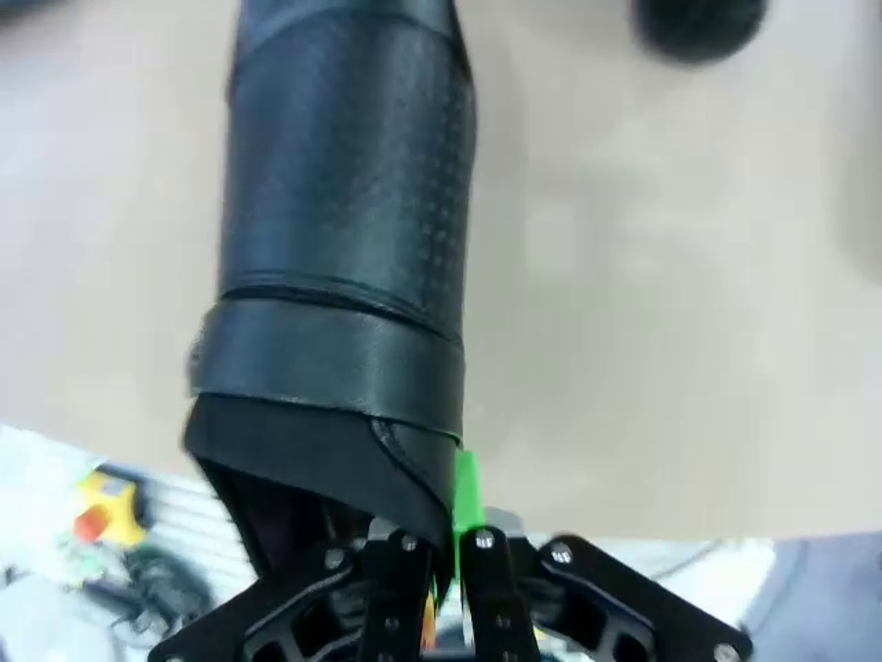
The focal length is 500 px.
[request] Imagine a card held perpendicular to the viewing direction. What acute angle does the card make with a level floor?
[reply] 15°.
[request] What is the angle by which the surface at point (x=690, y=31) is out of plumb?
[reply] 5°.
